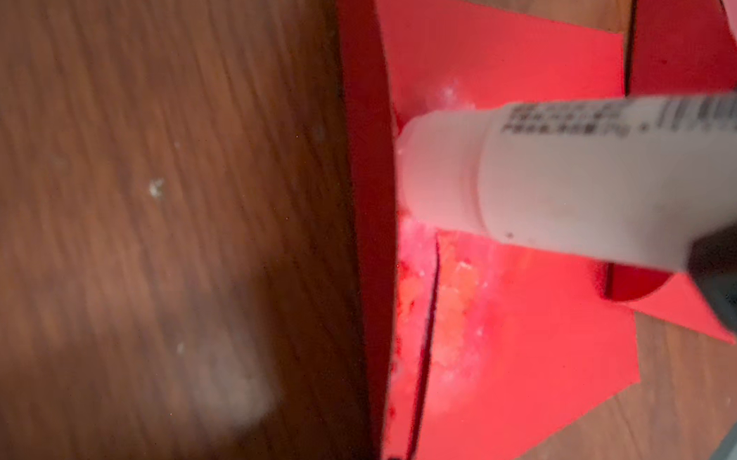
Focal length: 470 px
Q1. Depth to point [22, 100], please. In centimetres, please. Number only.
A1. 6.7

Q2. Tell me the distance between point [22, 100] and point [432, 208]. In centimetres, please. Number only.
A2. 6.8

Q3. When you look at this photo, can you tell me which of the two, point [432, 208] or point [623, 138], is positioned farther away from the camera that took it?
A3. point [432, 208]

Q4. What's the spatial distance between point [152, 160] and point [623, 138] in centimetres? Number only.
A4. 7.1

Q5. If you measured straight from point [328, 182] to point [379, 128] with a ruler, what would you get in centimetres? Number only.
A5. 1.8

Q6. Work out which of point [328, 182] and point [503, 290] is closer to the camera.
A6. point [328, 182]

